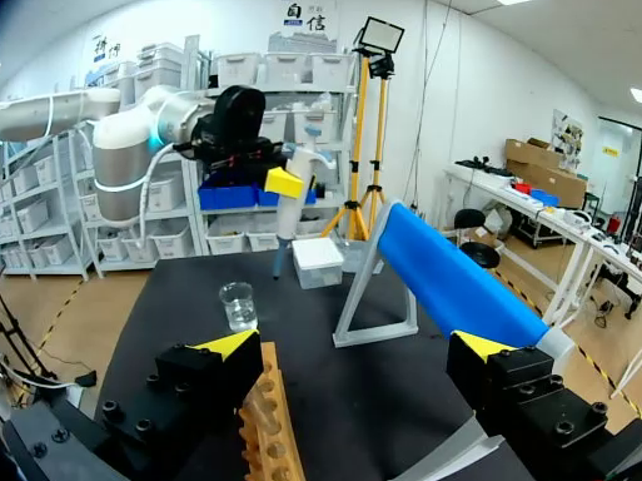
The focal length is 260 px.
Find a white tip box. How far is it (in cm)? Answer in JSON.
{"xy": [321, 263], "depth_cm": 59.2}
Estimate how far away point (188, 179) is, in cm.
153.6
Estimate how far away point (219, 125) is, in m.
0.265
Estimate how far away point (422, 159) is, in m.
2.589
